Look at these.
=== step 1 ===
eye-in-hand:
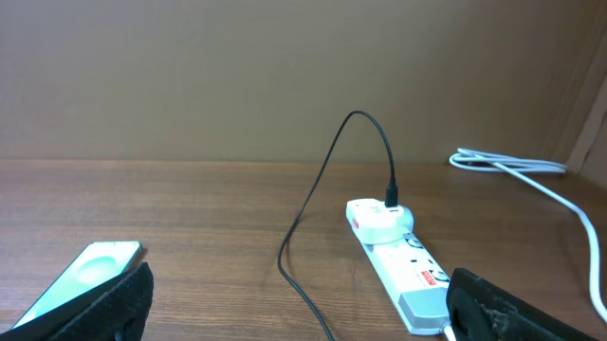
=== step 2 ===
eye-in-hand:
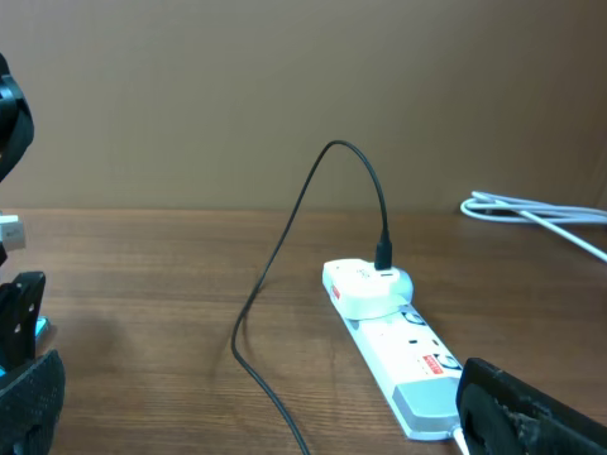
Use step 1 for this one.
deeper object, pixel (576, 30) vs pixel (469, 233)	Pixel (576, 30).
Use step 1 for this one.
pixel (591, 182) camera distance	57.5 cm.
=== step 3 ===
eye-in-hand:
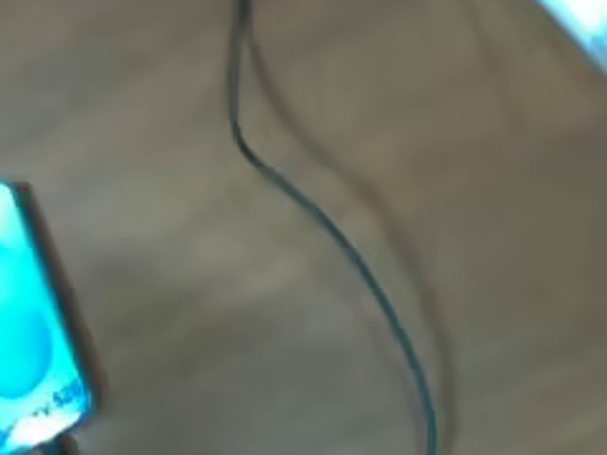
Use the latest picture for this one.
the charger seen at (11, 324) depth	45.4 cm.
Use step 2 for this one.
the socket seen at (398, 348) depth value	34.3 cm.
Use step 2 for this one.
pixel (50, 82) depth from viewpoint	53.6 cm.
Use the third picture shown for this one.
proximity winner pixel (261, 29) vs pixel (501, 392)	Pixel (501, 392).
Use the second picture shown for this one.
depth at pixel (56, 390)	8.7 cm.
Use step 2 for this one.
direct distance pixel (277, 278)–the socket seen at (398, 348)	17.1 cm.
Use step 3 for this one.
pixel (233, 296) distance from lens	41.4 cm.
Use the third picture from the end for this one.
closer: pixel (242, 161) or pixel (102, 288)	Pixel (102, 288).
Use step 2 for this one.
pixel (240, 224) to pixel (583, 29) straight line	53.0 cm.
